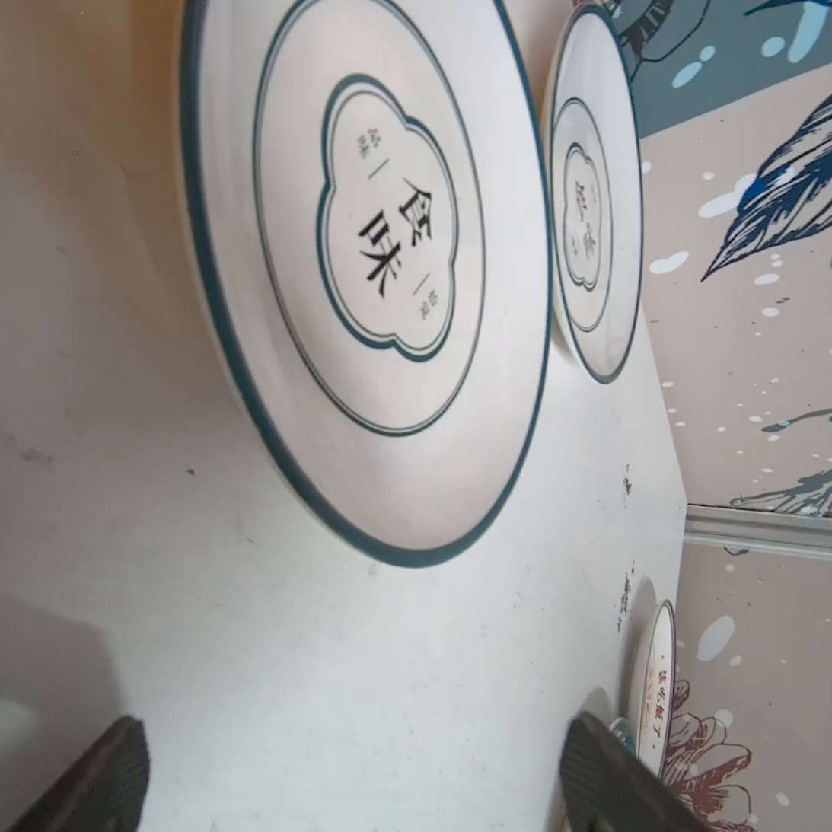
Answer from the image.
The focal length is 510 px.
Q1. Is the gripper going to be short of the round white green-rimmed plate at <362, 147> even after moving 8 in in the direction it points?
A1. no

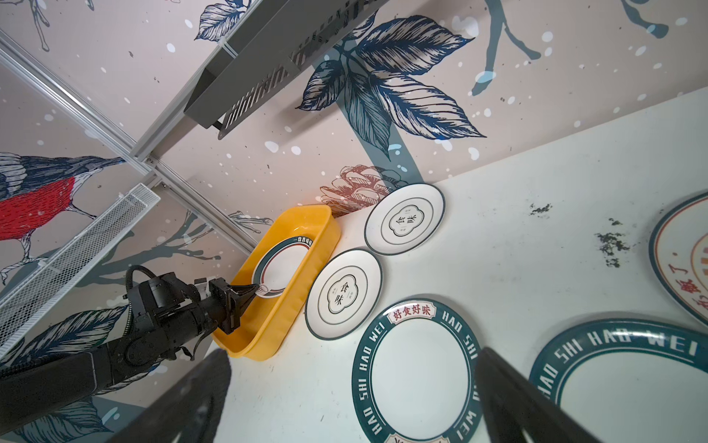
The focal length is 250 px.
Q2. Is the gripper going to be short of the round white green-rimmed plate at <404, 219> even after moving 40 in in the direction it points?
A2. no

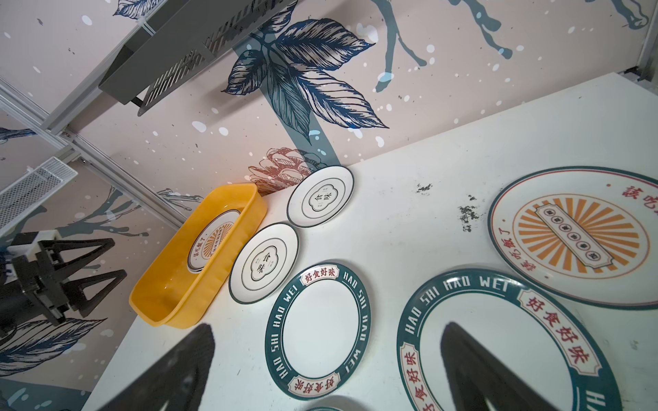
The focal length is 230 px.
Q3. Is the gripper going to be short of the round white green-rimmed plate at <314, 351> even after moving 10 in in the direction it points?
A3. no

